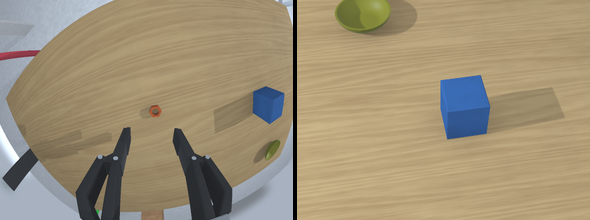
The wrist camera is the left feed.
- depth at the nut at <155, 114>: 21.2 centimetres
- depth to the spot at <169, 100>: 20.7 centimetres
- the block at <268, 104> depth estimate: 14.9 centimetres
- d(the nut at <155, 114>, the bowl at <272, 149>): 51.8 centimetres
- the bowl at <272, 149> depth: 25.6 centimetres
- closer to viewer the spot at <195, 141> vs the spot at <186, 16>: the spot at <186, 16>
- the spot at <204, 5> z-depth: 13.5 centimetres
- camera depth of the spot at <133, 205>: 37.5 centimetres
